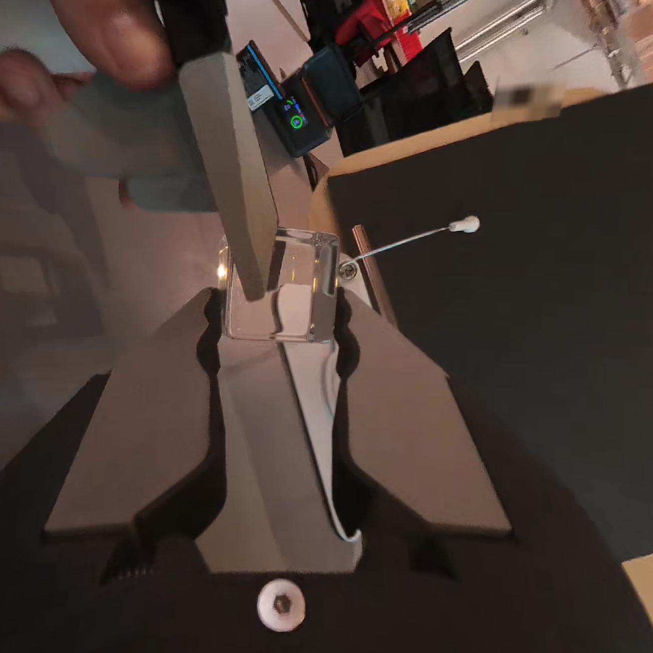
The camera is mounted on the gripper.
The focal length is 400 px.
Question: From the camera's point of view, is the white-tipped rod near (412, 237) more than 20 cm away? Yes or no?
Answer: Yes

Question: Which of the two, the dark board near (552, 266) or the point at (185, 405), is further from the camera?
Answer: The dark board near (552, 266)

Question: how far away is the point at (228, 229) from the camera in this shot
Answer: 11.3 cm

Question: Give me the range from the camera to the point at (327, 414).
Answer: 36.0 cm

